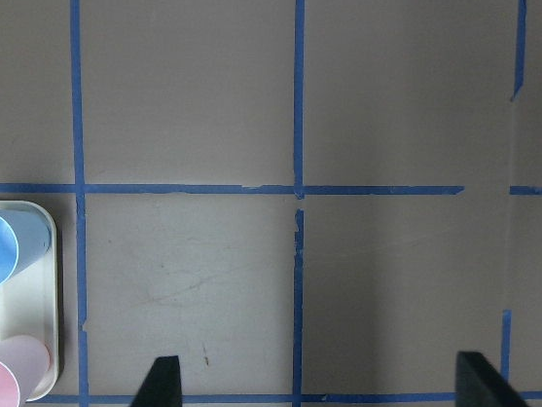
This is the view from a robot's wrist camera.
The point at (93, 205) — depth?
A. 501 mm
B. 311 mm
C. 1301 mm
D. 807 mm
A
How far off is the point at (434, 186) from whoever took this picture?
A. 279 mm
B. 502 mm
C. 155 mm
B
What distance separates the point at (193, 105) from the camera?
A. 493 mm
B. 228 mm
A
At what distance from the camera does the point at (499, 22) appear?
A. 104 mm
B. 225 mm
C. 48 mm
D. 489 mm
D
The point at (93, 205) and the point at (208, 236): distance?
A. 130 mm
B. 246 mm
C. 466 mm
A
please estimate depth for the point at (208, 236)
A. 504 mm
B. 931 mm
A
